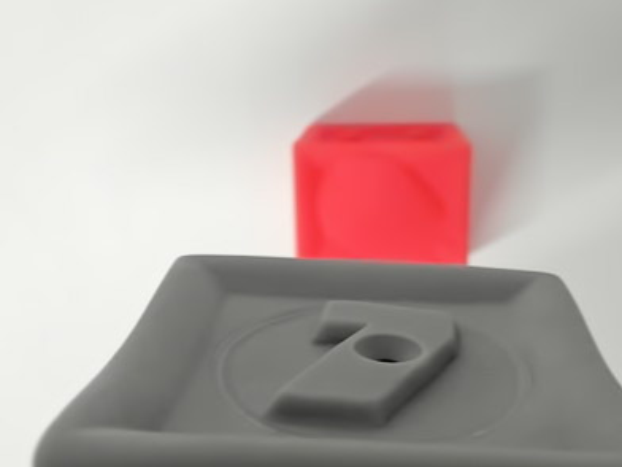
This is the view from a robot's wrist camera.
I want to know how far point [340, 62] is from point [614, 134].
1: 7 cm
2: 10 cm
2
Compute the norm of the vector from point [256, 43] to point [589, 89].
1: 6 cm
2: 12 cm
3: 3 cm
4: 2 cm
2
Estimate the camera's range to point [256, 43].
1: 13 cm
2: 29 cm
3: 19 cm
2
